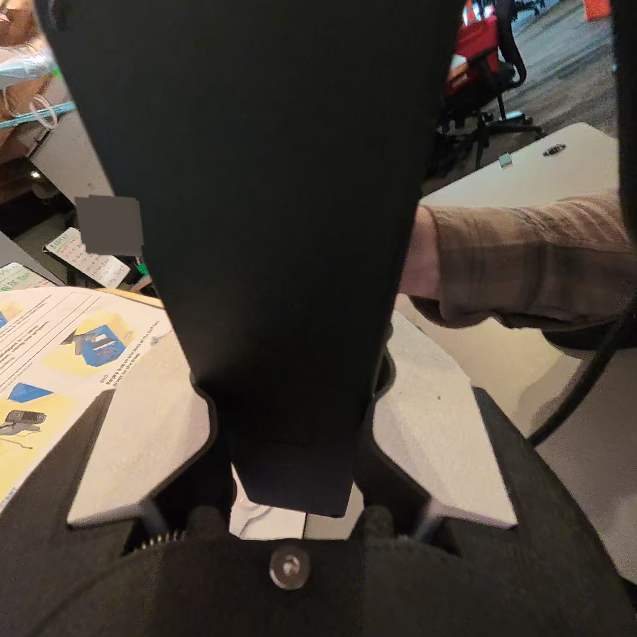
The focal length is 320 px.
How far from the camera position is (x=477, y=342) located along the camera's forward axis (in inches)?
16.97

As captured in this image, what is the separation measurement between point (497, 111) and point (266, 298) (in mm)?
3685

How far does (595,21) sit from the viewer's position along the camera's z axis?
3.44 m

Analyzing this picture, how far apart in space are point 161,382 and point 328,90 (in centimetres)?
7.6

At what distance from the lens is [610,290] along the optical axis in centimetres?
27.7

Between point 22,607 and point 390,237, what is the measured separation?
8.0cm

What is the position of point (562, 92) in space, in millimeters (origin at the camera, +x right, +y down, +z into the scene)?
(1787, -1651, 2697)

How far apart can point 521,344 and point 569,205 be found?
17.0cm

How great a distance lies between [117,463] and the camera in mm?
63

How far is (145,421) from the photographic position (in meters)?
0.07

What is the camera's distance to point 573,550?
5.5cm

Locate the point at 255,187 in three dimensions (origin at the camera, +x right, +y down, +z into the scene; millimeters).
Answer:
(-10, -20, 51)

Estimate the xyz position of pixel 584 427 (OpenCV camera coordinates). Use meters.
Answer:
(0.235, 0.099, 0.304)

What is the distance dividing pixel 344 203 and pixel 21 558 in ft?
0.25

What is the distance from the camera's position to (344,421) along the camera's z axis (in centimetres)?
8.7

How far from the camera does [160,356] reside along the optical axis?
95 mm

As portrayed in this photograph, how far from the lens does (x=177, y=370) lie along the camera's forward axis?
8.9 cm

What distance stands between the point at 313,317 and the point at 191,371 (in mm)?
37
